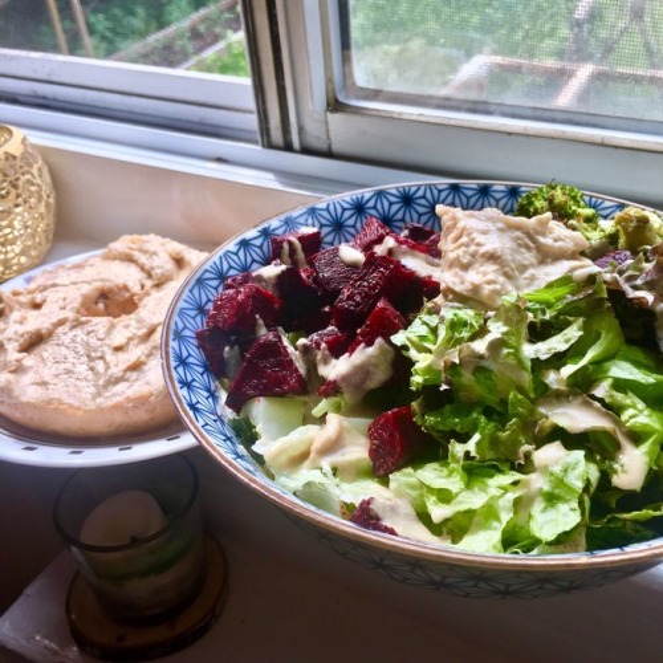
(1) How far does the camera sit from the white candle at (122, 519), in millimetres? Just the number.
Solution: 533
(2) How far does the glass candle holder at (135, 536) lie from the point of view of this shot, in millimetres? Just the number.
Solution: 528
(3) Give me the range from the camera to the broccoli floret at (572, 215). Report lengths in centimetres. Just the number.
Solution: 43.2
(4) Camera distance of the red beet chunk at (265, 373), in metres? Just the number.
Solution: 0.407
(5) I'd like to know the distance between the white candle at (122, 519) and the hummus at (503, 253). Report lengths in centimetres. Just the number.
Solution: 23.7
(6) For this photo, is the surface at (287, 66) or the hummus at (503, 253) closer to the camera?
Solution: hummus at (503, 253)
